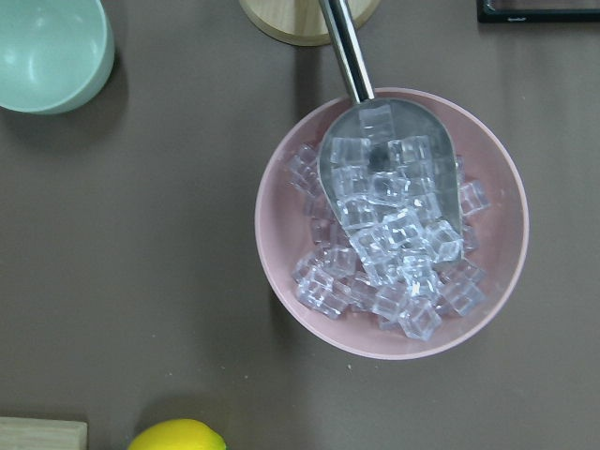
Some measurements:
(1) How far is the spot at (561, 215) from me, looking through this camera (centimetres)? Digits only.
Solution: 40.5
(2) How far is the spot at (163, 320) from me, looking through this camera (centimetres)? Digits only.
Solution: 41.8
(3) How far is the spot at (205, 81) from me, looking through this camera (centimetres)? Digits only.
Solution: 42.5
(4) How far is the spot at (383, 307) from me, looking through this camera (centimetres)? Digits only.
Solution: 33.9
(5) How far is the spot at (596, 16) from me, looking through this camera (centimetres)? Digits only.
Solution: 40.4
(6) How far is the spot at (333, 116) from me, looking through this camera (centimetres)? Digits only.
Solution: 33.0
